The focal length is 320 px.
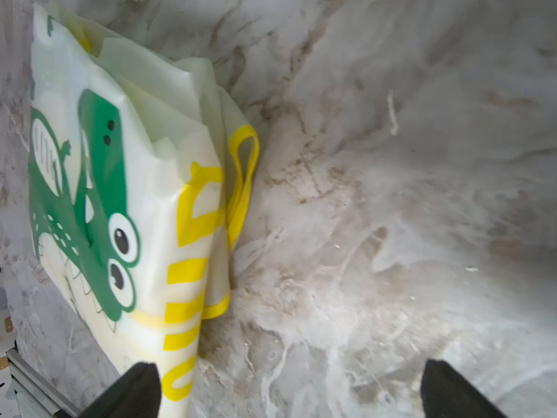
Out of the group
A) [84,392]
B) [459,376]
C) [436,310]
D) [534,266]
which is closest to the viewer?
[459,376]

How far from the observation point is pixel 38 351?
0.49 m

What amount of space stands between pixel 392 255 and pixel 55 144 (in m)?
0.21

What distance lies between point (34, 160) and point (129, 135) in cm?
15.8

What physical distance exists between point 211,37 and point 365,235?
13.6 centimetres

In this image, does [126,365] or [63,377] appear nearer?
[126,365]

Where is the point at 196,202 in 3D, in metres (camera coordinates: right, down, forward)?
(-0.033, -0.003, 0.132)

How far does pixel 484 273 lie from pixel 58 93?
23.9cm

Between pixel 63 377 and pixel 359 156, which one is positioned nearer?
pixel 359 156

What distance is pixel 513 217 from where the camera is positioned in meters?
0.11

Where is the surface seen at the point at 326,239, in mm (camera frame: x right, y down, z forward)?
(25, 15, 162)

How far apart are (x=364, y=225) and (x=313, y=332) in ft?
0.22

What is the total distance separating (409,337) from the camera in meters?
0.14

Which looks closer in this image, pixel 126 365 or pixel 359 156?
pixel 359 156

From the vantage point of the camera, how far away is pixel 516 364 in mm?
121

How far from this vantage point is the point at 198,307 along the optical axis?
0.17m

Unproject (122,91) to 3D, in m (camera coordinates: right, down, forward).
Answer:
(-0.068, -0.048, 0.140)

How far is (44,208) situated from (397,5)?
26.2cm

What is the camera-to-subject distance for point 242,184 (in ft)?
0.57

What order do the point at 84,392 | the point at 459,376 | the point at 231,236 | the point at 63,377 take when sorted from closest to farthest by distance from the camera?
the point at 459,376, the point at 231,236, the point at 84,392, the point at 63,377

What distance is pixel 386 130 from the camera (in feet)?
0.44

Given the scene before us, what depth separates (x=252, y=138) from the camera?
0.17 m

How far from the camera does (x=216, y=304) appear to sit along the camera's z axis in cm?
19.5
